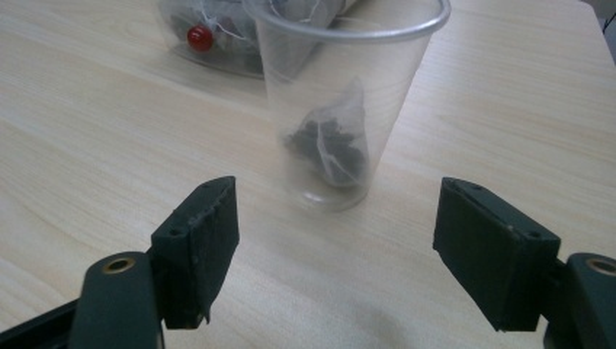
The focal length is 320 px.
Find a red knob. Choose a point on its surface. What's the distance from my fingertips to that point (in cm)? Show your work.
Where the fingertips would meet: pixel (332, 192), depth ≈ 11.2 cm
Red knob: pixel (199, 38), depth ≈ 21.4 cm
Forward = object depth − fingertip depth = 21.4 − 11.2 = 10.2 cm
Right of the fingertips ≈ -8.2 cm
Down from the fingertips ≈ -9.9 cm
Straight-line distance = √(forward² + right² + down²) = √(10.2² + (-8.2)² + (-9.9)²) = 16.4 cm
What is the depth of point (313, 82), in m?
0.103
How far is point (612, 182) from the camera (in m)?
0.184
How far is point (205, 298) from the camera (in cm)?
7.2
